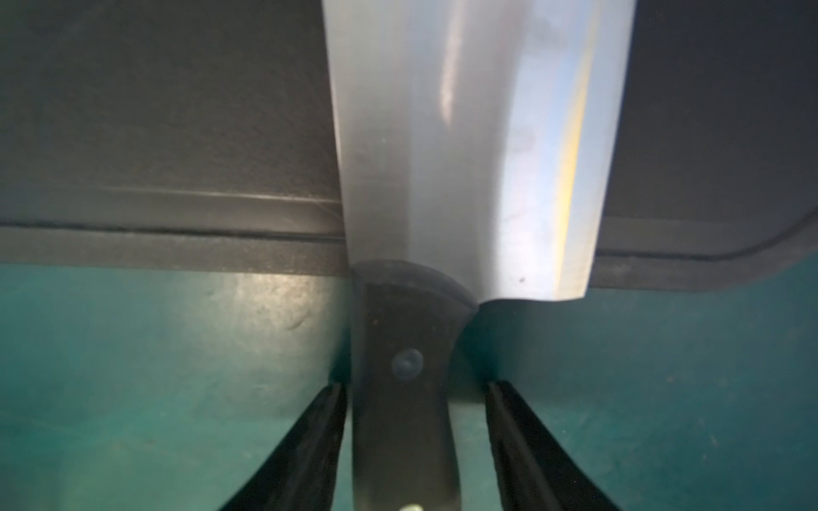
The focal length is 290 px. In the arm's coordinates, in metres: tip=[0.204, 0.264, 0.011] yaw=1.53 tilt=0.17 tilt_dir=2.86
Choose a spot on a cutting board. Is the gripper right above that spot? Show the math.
Cutting board: at (154, 111)
Where the gripper would land: (421, 416)
Offset right in the image ≈ -0.066 m
Offset up in the image ≈ 0.085 m
Image right, in the arm's axes = (cos(yaw), sin(yaw)) = (cos(1.53), sin(1.53)) = (0.041, 0.999)
Image up, in the arm's axes = (-sin(yaw), cos(yaw)) = (-0.999, 0.041)
Move = offset right × image right + offset up × image up = -0.066 × (0.041, 0.999) + 0.085 × (-0.999, 0.041) = (-0.088, -0.062) m
Target = tip + move = (0.204, 0.264) + (-0.088, -0.062) = (0.116, 0.202) m
Distance to move = √((-0.088)² + (-0.062)²) = 0.108 m
Lined up (within 0.02 m)? 0.108 ≥ 0.02, so no
